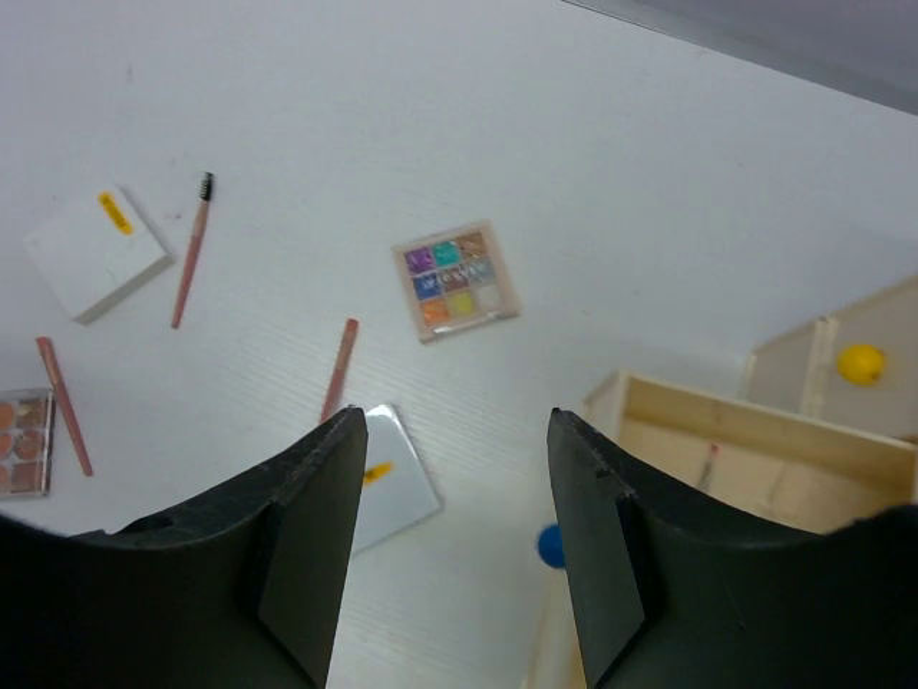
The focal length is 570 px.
If the robot's leftward approach in the camera view was meant to end in line with the pink pencil at (339, 371), which error did it make, overshot or stopped short?
Answer:
stopped short
If the pink pencil at (339, 371) and the yellow knob at (862, 361) were towed in a line straight toward the camera, would the yellow knob at (862, 361) be in front?
Answer:
yes
If we want the pink pencil at (339, 371) and the yellow knob at (862, 361) less likely to touch, which way should the pink pencil at (339, 371) be nudged sideways in the picture, left or right?
Answer:
left
A graduated filter darkens the photo progressively toward its bottom edge. Which of the yellow knob at (862, 361) or the white card at (387, 488) gets darkened more?
Answer:
the white card
With col = 1 - int(2 * x / width), which index would the yellow knob at (862, 361) get, column 1 or column 0?
Answer:
column 0
